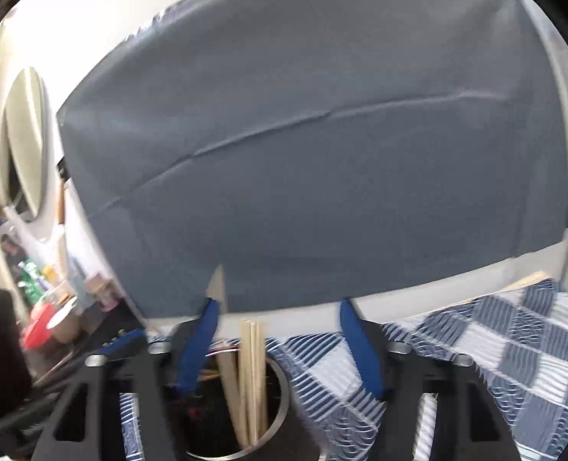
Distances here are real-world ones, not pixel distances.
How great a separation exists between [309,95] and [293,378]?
0.394m

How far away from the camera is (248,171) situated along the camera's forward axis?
334 millimetres

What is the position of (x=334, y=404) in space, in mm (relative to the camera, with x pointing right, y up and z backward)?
(67, -218, -231)

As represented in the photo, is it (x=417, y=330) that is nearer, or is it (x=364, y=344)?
(x=364, y=344)

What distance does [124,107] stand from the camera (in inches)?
12.29

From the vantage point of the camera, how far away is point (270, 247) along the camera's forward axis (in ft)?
1.246

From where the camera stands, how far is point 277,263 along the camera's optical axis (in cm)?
39.0

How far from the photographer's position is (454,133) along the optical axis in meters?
0.260

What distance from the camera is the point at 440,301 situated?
1.058 ft

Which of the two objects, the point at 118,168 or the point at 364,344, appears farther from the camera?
the point at 118,168

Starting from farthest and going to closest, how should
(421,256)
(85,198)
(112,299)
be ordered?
(112,299), (85,198), (421,256)

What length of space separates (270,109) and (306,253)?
0.740 ft

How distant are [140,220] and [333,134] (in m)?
0.379

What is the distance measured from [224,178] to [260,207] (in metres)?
0.071

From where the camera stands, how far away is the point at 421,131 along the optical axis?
0.889 ft

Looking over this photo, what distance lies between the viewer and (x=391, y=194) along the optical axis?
1.035 feet

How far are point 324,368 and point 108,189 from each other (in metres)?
0.519

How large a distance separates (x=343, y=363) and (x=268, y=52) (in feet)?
1.476

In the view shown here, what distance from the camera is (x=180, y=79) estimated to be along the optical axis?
0.286 meters

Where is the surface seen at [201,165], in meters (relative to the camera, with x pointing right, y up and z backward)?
(-0.126, 0.101, -0.339)

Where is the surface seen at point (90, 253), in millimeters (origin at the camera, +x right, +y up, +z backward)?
(-527, -56, -480)

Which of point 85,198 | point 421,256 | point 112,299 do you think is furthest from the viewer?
point 112,299

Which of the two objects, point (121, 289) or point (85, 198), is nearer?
point (85, 198)
